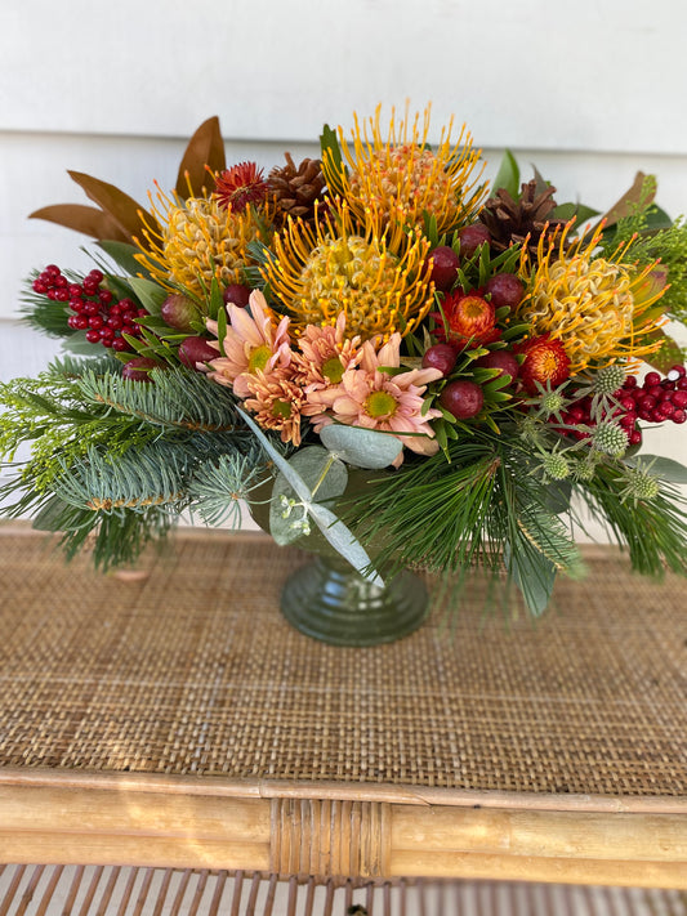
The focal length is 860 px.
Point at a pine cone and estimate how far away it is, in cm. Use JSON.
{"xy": [521, 217], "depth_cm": 50.6}
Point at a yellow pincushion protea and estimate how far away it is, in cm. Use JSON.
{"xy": [351, 276], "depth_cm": 46.9}
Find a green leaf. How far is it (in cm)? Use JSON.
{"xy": [319, 510], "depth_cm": 47.0}
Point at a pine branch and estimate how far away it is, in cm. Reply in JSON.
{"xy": [165, 400], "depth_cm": 49.4}
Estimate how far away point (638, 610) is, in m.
0.736
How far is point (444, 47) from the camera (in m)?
0.679
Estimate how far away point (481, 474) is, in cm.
47.9
